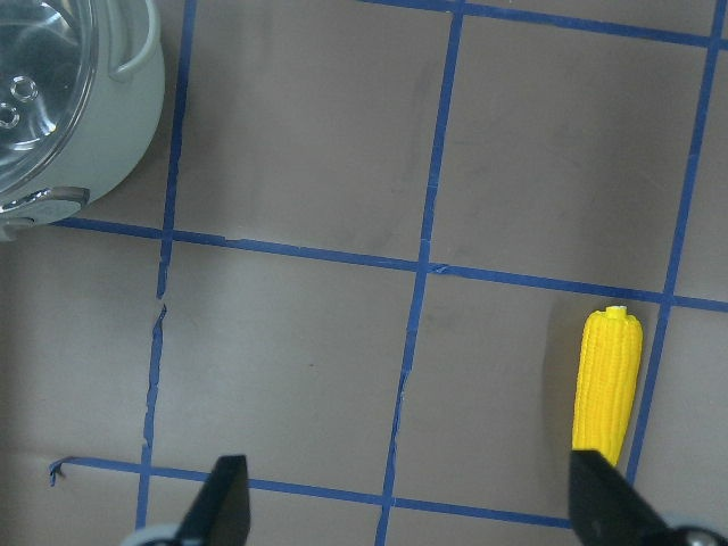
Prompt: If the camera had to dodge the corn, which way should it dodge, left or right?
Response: left

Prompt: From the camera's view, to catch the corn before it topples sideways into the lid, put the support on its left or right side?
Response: left

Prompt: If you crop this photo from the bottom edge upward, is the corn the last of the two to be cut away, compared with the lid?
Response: no

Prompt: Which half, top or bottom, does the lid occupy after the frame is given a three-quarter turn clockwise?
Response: bottom

